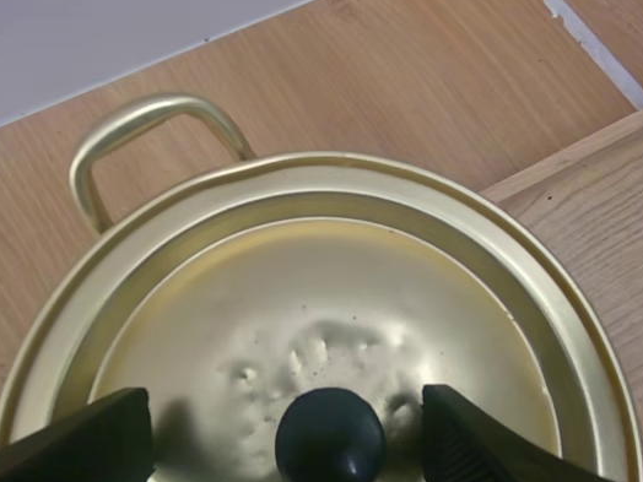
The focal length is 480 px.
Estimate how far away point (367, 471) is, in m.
0.10
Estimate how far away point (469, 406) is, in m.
0.10
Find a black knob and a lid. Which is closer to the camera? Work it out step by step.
Black knob: at (328, 444), depth ~ 10.1 cm
Lid: at (426, 276), depth ~ 14.6 cm
Compare the depths: 10.1 < 14.6
Answer: black knob
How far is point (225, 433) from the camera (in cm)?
12.6
